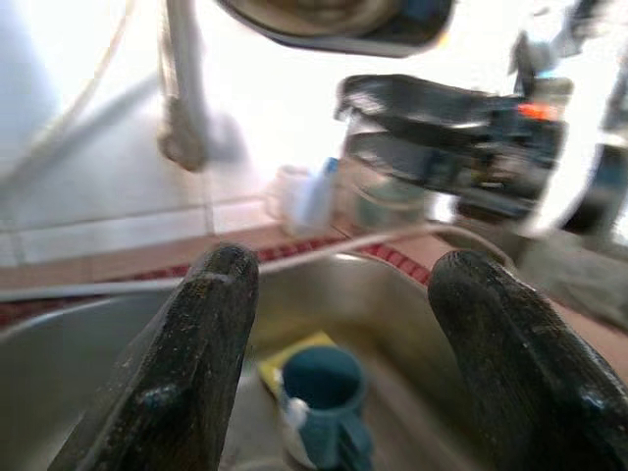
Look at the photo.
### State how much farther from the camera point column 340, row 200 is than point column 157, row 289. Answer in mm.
105

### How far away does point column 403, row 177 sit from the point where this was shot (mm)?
187

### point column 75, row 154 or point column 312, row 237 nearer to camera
point column 75, row 154

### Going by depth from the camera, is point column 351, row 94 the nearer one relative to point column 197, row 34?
yes

